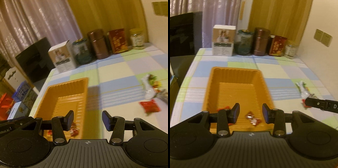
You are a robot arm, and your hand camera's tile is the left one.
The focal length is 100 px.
The red packet at (149, 106) is how far from the white packet at (148, 88), in cm? Number only. -> 8.8
how far is pixel (59, 102) from pixel (131, 35) in real life
Answer in cm. Number only. -> 61.6
Work out how far the red packet at (149, 106) is from the camera's viewpoint. Answer in cm. Number only. -> 23.3
In terms of distance to the camera, which is greater: pixel (59, 102) or the white packet at (148, 88)? -> pixel (59, 102)
Tell me the distance from the camera to pixel (126, 70). Answer in cm. Number only. -> 45.0
